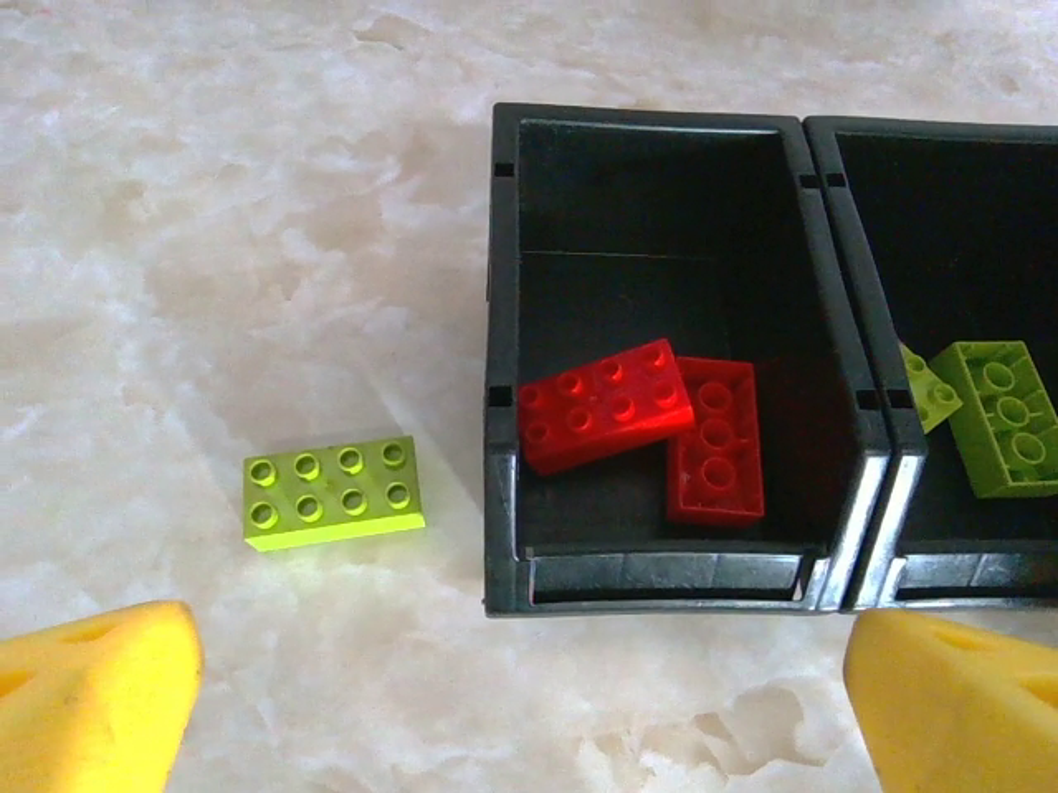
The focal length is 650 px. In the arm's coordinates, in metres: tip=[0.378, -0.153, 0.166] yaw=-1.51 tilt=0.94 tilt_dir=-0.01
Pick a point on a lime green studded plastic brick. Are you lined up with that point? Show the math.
Lime green studded plastic brick: pixel (938, 400)
Going straight down, the gripper lands at: (479, 697)
Error right in the picture ≈ 0.180 m
Error up in the picture ≈ 0.109 m
Picture right, in the arm's axes = (cos(yaw), sin(yaw)) = (cos(-1.51), sin(-1.51)) = (0.061, -0.998)
Picture up, in the arm's axes = (-sin(yaw), cos(yaw)) = (0.998, 0.061)
Move = error right × picture right + error up × picture up = 0.180 × (0.061, -0.998) + 0.109 × (0.998, 0.061) = (0.120, -0.173) m
New position = tip + move = (0.378, -0.153) + (0.120, -0.173) = (0.498, -0.326) m
Distance to move = √(0.120² + (-0.173)²) = 0.211 m
Lined up (within 0.02 m)? 0.211 ≥ 0.02, so no
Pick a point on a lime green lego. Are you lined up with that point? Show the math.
Lime green lego: pixel (351, 491)
Going straight down, the gripper lands at: (479, 697)
Error right in the picture ≈ -0.049 m
Error up in the picture ≈ 0.067 m
Picture right, in the arm's axes = (cos(yaw), sin(yaw)) = (cos(-1.51), sin(-1.51)) = (0.061, -0.998)
Picture up, in the arm's axes = (-sin(yaw), cos(yaw)) = (0.998, 0.061)
Move = error right × picture right + error up × picture up = -0.049 × (0.061, -0.998) + 0.067 × (0.998, 0.061) = (0.064, 0.053) m
New position = tip + move = (0.378, -0.153) + (0.064, 0.053) = (0.442, -0.100) m
Distance to move = √(0.064² + 0.053²) = 0.083 m
Lined up (within 0.02 m)? 0.083 ≥ 0.02, so no
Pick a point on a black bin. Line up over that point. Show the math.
Black bin: pixel (645, 227)
Going straight down, the gripper lands at: (479, 697)
Error right in the picture ≈ 0.068 m
Error up in the picture ≈ 0.196 m
Picture right, in the arm's axes = (cos(yaw), sin(yaw)) = (cos(-1.51), sin(-1.51)) = (0.061, -0.998)
Picture up, in the arm's axes = (-sin(yaw), cos(yaw)) = (0.998, 0.061)
Move = error right × picture right + error up × picture up = 0.068 × (0.061, -0.998) + 0.196 × (0.998, 0.061) = (0.200, -0.056) m
New position = tip + move = (0.378, -0.153) + (0.200, -0.056) = (0.578, -0.209) m
Distance to move = √(0.200² + (-0.056)²) = 0.208 m
Lined up before the move (within 0.02 m)? 0.208 ≥ 0.02, so no
